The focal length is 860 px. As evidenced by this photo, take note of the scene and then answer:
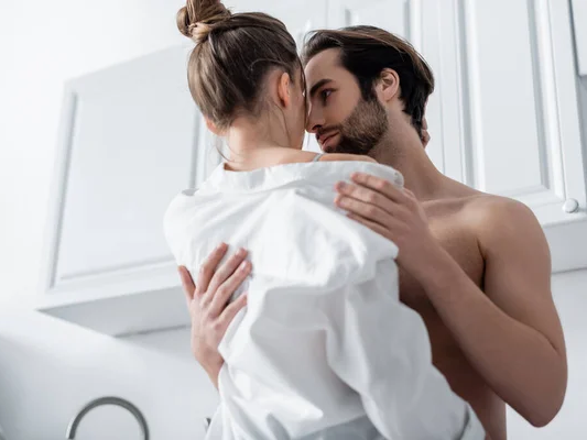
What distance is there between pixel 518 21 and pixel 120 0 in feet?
6.38

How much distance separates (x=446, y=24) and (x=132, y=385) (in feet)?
5.02

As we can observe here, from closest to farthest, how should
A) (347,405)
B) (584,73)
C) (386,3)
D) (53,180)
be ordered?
(347,405), (584,73), (386,3), (53,180)

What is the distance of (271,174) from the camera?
3.97 feet

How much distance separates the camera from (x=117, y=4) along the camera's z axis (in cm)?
344

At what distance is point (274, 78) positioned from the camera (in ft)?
4.59

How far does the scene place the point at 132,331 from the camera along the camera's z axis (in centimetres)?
283

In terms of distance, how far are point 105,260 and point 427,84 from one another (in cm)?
107

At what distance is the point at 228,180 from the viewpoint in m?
1.27

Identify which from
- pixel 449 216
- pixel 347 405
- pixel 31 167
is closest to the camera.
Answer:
pixel 347 405

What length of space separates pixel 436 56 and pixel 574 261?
23.5 inches

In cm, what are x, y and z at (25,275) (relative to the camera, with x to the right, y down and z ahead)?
(-99, 21, 316)

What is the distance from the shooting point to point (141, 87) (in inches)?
102

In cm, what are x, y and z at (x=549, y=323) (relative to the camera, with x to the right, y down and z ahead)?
(39, 16, 130)

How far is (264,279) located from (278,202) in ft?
0.35

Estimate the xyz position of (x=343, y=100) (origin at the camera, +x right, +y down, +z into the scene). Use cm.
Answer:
(10, -23, 166)

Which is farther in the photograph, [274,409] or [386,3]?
[386,3]

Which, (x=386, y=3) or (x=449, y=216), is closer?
(x=449, y=216)

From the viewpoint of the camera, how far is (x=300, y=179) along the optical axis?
117 cm

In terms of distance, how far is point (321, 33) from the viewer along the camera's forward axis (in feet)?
5.78

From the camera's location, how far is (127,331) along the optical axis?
9.25 feet

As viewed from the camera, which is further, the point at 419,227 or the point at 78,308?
the point at 78,308

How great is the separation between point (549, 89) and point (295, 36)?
0.75m
